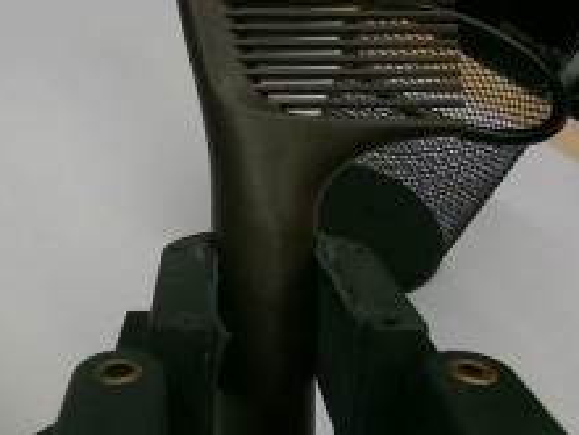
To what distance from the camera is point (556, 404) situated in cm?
25.8

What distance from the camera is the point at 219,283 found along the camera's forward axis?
86 mm

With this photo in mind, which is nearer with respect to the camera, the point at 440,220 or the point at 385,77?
the point at 385,77

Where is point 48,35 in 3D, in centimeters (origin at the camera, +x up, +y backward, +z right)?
(11.2, -34.0, -14.8)

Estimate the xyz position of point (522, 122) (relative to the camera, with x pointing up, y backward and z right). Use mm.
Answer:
(38, -245, 92)

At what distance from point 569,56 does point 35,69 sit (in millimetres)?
1787

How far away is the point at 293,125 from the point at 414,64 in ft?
0.08

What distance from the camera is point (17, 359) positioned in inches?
7.85

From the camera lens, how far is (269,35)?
92 millimetres

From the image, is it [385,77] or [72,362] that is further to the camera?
[72,362]

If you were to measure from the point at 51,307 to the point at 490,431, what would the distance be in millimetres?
198

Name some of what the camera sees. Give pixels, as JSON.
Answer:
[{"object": "cup", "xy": [448, 141]}]

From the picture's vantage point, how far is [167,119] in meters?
0.32

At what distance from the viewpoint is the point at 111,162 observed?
11.13 inches

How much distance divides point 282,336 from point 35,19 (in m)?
0.34

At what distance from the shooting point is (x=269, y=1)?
9.2cm

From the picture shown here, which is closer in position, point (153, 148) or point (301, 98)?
point (301, 98)

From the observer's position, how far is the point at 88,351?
0.689 feet
